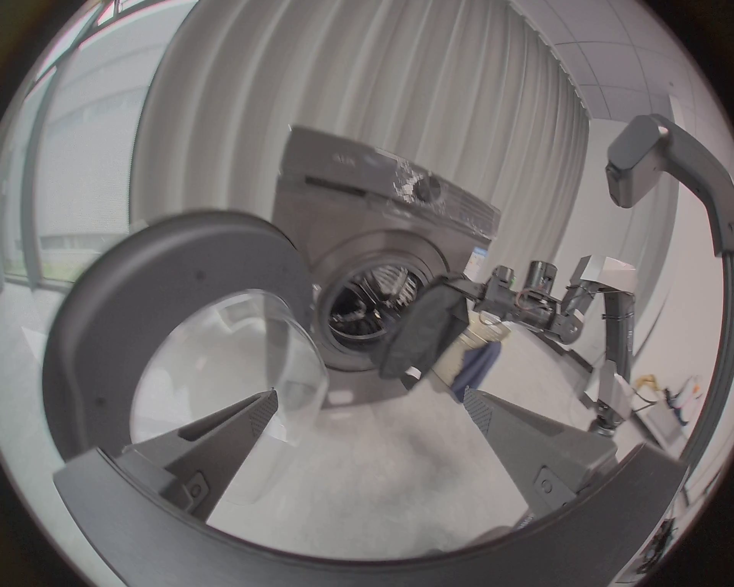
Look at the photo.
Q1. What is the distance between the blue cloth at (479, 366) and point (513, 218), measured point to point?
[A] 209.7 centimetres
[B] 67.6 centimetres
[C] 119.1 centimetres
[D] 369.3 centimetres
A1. [C]

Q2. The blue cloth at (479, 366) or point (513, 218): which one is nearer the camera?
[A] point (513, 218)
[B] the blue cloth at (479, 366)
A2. [B]

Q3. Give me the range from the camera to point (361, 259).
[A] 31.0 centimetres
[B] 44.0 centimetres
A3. [B]

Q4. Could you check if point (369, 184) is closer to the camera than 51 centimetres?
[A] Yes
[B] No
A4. [A]

